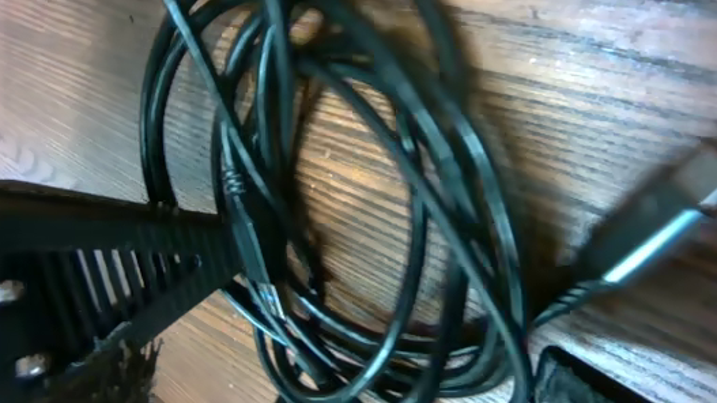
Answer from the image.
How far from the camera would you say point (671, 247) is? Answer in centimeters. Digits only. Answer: 8.3
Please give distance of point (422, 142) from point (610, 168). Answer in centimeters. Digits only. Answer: 3.9
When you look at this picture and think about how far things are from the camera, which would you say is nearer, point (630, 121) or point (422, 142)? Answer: point (630, 121)
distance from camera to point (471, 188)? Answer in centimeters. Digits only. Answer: 9.7
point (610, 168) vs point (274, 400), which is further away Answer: point (274, 400)
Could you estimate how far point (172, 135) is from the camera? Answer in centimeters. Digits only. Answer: 17.8
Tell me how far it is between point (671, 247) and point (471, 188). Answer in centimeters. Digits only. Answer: 3.8
